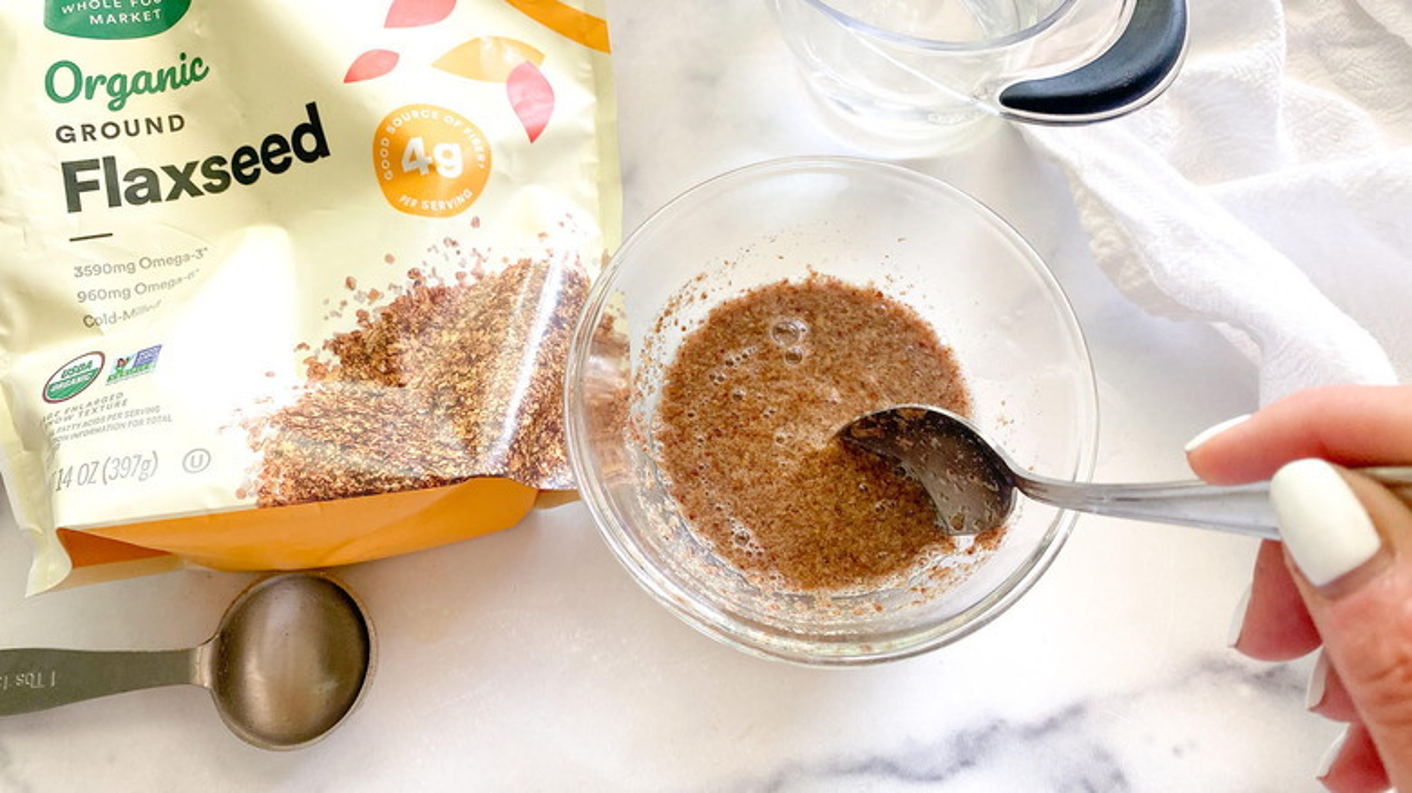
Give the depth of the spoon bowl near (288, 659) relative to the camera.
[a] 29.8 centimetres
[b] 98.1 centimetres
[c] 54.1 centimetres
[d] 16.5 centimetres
a
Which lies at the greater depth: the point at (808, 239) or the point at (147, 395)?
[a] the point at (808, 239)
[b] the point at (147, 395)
a
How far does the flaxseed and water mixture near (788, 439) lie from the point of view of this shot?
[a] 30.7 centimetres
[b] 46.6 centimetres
a
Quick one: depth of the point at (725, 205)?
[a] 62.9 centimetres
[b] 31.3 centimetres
b
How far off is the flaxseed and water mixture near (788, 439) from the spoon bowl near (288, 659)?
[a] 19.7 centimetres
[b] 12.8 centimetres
b
